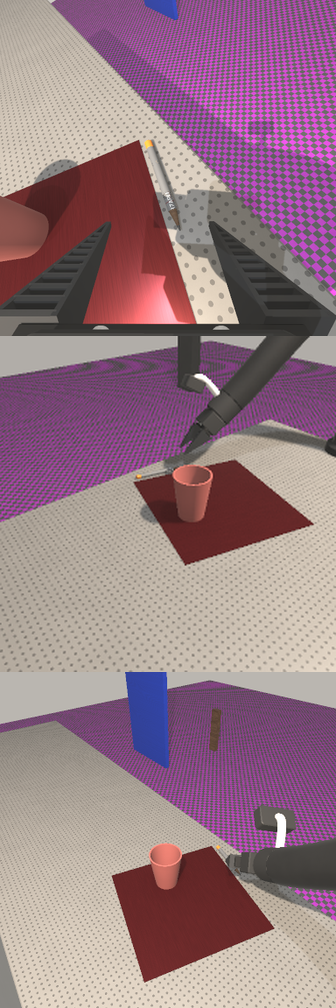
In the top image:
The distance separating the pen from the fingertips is 6.2 cm.
